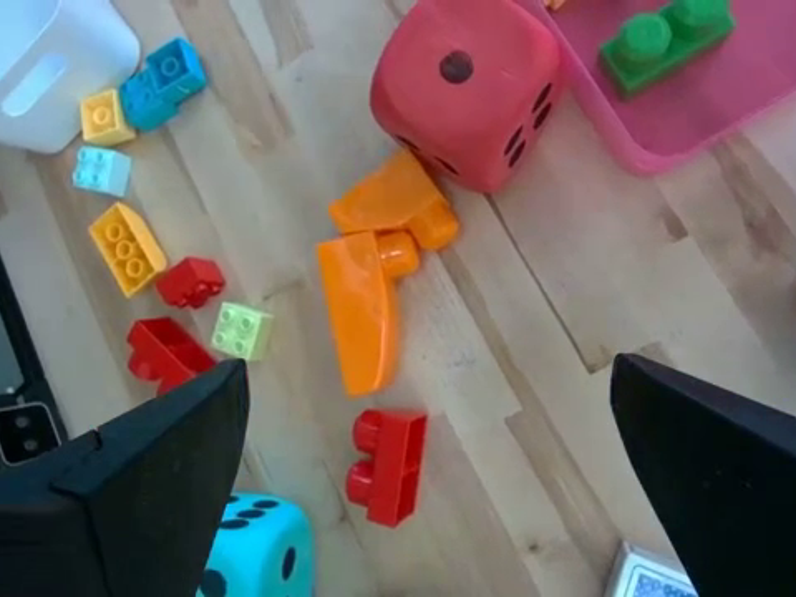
Question: Getting the red die at (466, 80) to the green brick at (241, 329) means moving it which way on screen, right or left?
Answer: left

Question: As seen in the frame, should the green brick at (241, 329) be carried up or down to reach the red die at (466, 80)?
Answer: up

Question: Hey, if I nudge the gripper 30cm forward, are the fingertips going to end up past the red die at (466, 80)? (Y/N)
Answer: Y

